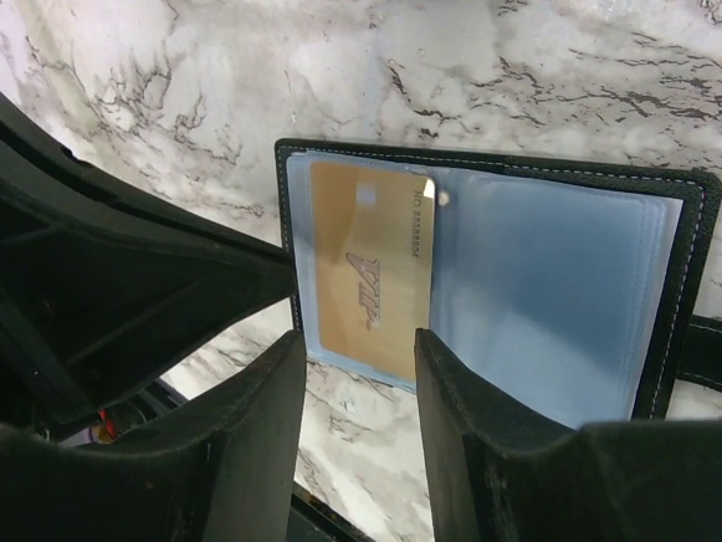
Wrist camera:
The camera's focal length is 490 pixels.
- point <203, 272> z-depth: 6 in
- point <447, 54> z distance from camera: 6 in
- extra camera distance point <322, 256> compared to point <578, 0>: 3 in
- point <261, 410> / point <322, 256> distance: 5 in
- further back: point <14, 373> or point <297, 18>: Point <297, 18>
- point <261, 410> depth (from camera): 4 in
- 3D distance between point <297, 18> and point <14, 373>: 6 in
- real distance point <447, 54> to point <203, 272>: 4 in
